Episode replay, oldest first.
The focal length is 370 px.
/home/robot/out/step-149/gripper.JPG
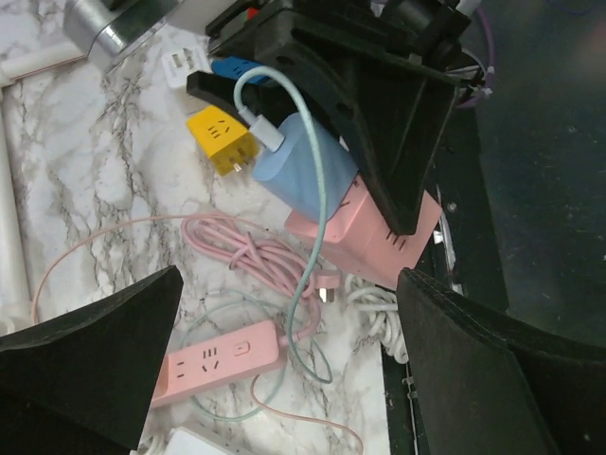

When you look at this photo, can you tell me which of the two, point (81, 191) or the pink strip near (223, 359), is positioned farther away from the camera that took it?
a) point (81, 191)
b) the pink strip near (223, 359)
a

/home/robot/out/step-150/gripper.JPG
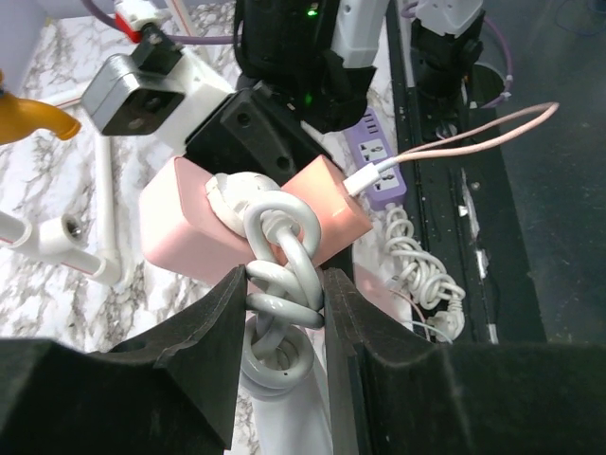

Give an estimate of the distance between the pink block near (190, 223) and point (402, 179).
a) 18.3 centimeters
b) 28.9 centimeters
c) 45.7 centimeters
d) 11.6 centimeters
c

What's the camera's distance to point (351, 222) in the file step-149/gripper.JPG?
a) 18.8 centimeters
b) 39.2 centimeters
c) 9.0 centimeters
a

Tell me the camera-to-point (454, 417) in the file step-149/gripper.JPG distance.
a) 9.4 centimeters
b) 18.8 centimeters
a

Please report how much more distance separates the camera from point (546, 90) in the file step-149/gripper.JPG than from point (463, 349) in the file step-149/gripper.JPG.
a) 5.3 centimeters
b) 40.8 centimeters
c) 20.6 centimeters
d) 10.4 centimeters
b

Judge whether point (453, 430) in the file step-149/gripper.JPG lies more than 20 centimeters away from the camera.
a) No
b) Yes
a

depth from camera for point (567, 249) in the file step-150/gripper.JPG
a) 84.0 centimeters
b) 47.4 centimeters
b

